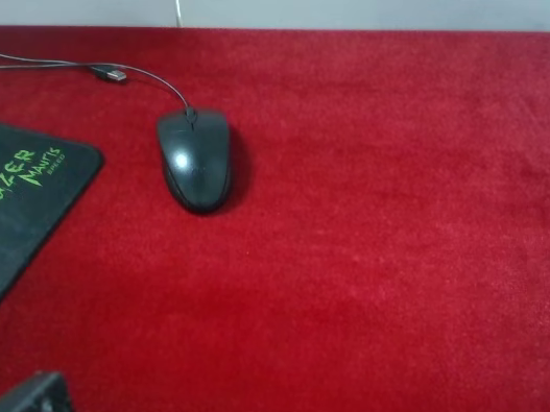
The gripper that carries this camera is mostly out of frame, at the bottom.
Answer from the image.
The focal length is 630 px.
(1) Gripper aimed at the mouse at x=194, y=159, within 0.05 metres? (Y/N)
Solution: N
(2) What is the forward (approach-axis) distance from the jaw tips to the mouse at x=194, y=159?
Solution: 36.7 centimetres forward.
